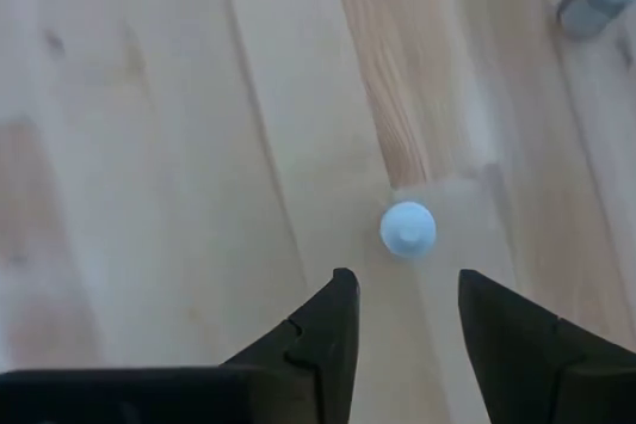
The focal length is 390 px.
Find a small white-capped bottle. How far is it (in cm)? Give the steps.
Location: (408, 229)
Endpoints: (380, 229), (436, 229)
Size in the image = 436 - 380 = 56 px
True size: about 2.0 cm
Depth = focal length * true size / size in the image = 390 * 2.0 / 56 = 13.9 cm
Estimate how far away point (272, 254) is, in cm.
15.8
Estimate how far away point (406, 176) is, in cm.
15.5
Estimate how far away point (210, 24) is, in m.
0.159
